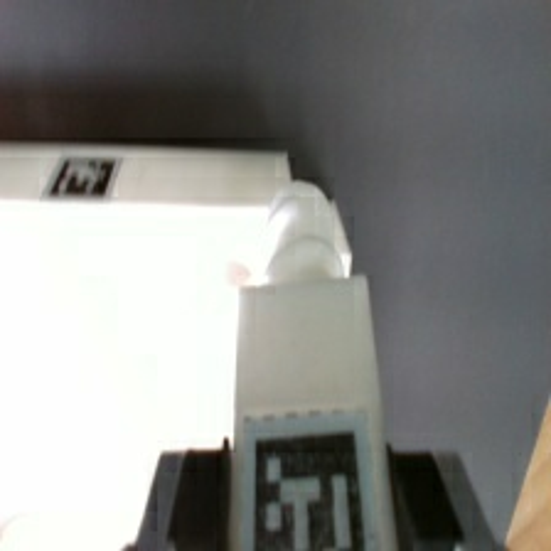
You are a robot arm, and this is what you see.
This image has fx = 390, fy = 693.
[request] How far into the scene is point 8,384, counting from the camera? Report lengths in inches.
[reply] It's about 7.6in away.
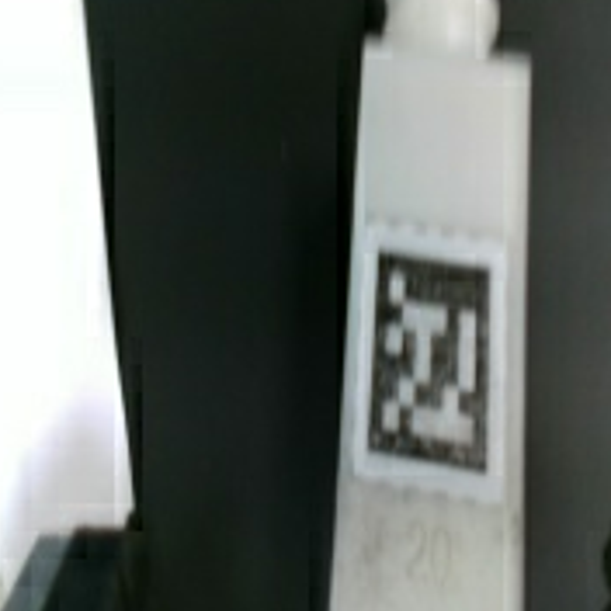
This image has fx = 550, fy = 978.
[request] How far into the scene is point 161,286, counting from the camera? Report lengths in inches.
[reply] It's about 5.1in away.
